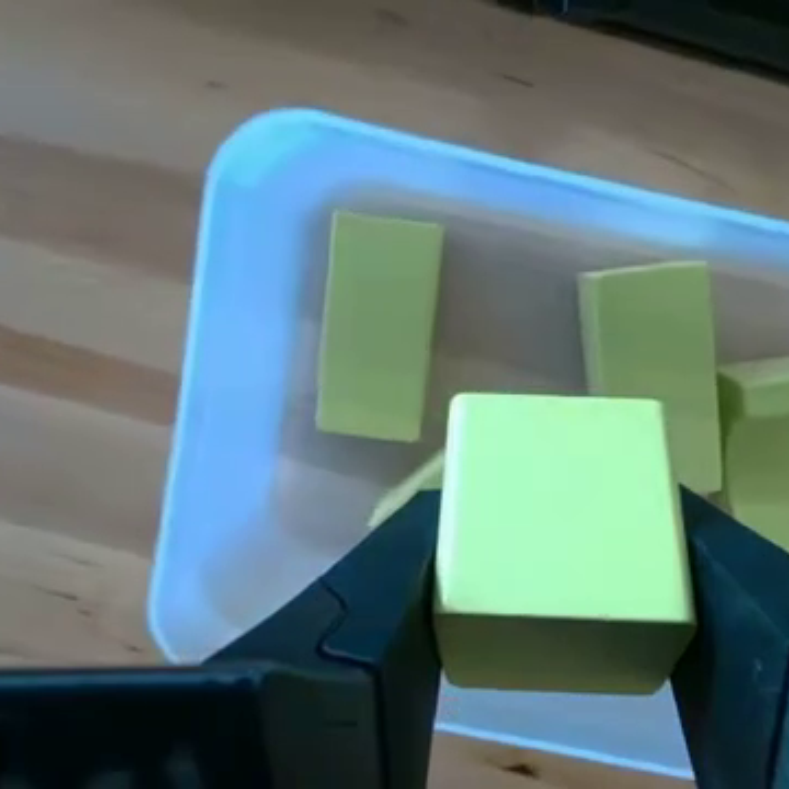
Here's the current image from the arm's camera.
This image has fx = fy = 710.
In Hebrew reading order, which of the light green block at (386, 250) or the small pale block at (645, 303) would be read first? Answer: The small pale block
Suppose the left side of the image were blacked out. Would the small pale block at (645, 303) be hidden? Answer: No
